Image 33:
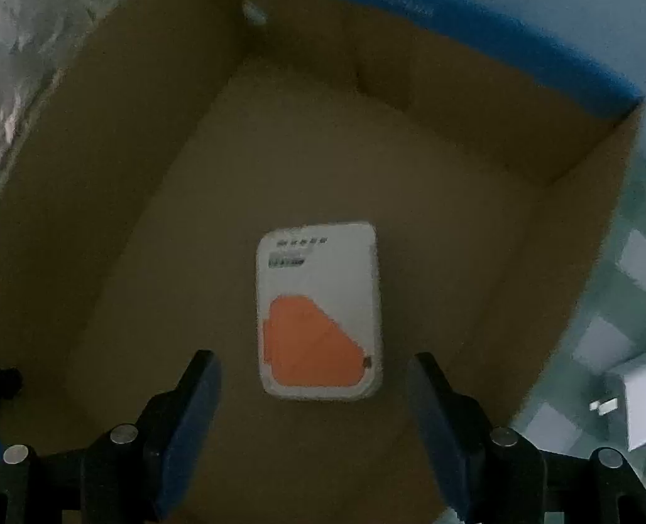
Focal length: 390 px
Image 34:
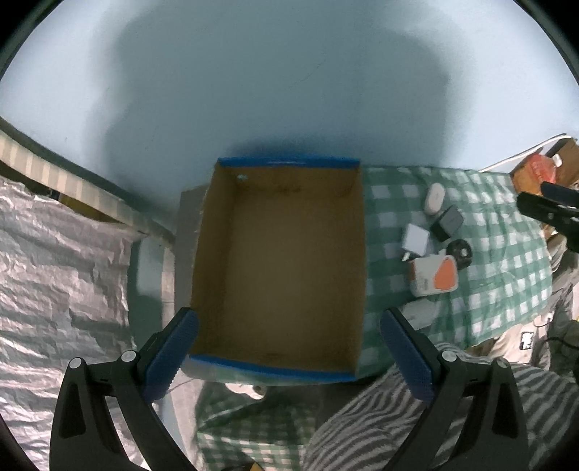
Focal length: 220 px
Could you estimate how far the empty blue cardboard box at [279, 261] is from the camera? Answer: 378 millimeters
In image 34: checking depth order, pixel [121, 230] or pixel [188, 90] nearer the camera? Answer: pixel [188, 90]
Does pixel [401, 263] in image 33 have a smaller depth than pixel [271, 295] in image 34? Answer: yes
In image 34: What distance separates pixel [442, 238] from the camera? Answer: 350 millimeters
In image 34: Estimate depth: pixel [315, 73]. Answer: 213 millimeters
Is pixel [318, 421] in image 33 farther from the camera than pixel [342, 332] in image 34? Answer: no
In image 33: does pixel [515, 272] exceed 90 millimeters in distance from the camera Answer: yes
